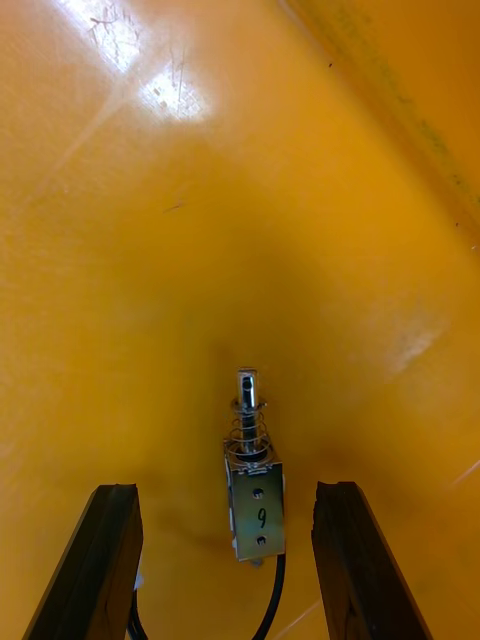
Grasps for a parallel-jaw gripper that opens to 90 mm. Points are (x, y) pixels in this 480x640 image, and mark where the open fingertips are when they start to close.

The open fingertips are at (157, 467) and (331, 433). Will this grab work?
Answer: Yes

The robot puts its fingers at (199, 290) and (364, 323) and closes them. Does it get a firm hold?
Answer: No

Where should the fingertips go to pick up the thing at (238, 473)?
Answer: [[182, 459], [309, 441]]

